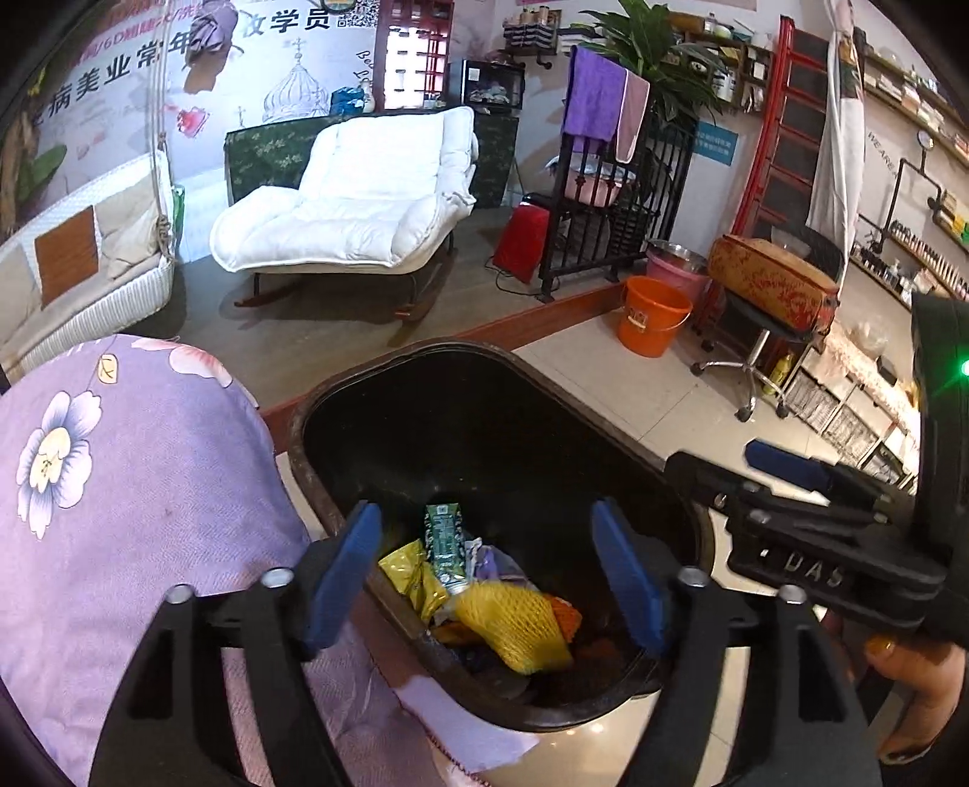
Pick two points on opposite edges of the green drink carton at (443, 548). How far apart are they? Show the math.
Physical span ≈ 4.6 cm
Endpoints: (425, 550), (464, 546)
Span in the image = √((464 - 425)² + (550 - 546)²) = 39 px
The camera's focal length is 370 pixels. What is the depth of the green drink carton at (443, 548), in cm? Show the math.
Depth = focal length · physical span / span in the image = 370 · 4.6 / 39 = 43.6 cm
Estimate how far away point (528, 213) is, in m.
1.38
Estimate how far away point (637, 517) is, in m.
0.27
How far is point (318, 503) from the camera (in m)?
0.20
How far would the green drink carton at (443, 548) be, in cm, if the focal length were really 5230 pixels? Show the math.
Depth = focal length · physical span / span in the image = 5230 · 4.6 / 39 = 616.9 cm
